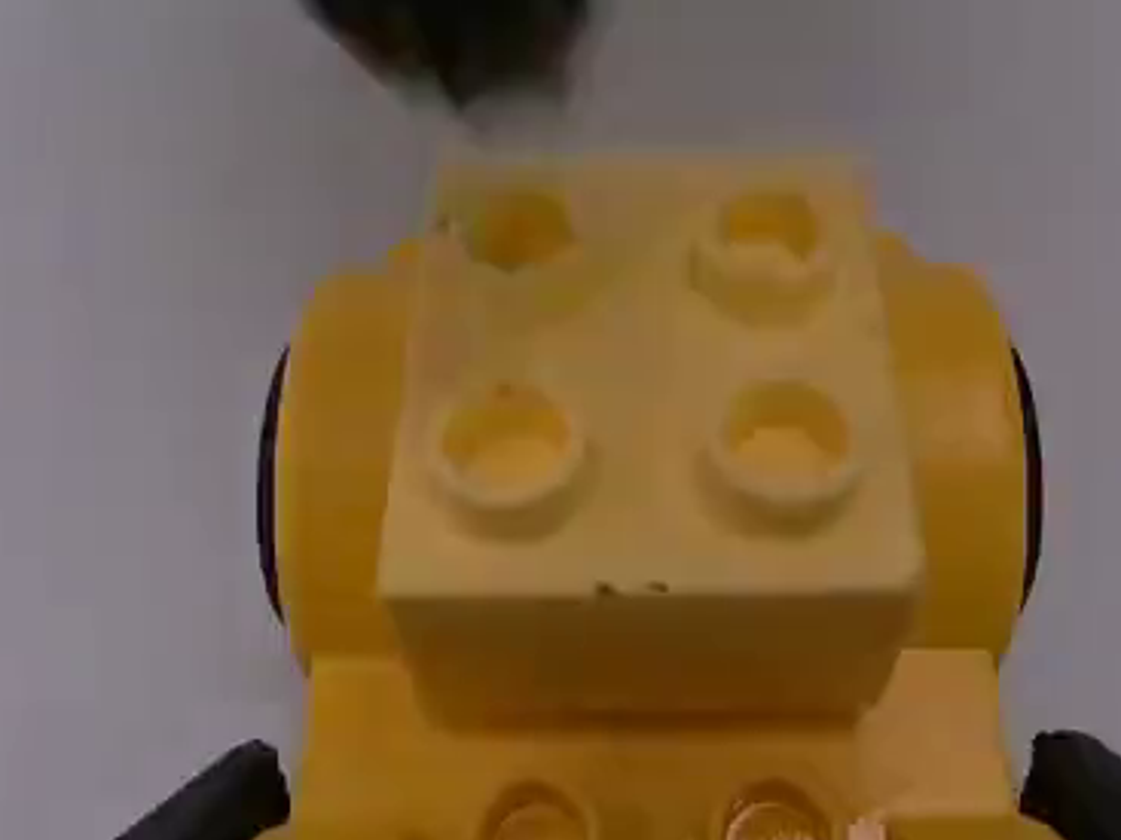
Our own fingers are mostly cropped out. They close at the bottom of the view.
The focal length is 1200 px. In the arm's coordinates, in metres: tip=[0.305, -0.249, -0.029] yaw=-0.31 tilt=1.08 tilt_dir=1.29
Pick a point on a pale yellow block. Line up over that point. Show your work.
Pale yellow block: pixel (655, 499)
Spot straight below the gripper: (664, 805)
Error right in the image ≈ 0.001 m
Error up in the image ≈ 0.010 m
Image right, in the arm's axes = (cos(yaw), sin(yaw)) = (cos(-0.31), sin(-0.31)) = (0.952, -0.305)
Image up, in the arm's axes = (-sin(yaw), cos(yaw)) = (0.305, 0.952)
Move = error right × image right + error up × image up = 0.001 × (0.952, -0.305) + 0.010 × (0.305, 0.952) = (0.004, 0.009) m
Target = tip + move = (0.305, -0.249) + (0.004, 0.009) = (0.309, -0.240) m
Length of the move = √(0.004² + 0.009²) = 0.010 m
Lined up to begin with (within 0.02 m)? 0.010 < 0.02, so yes
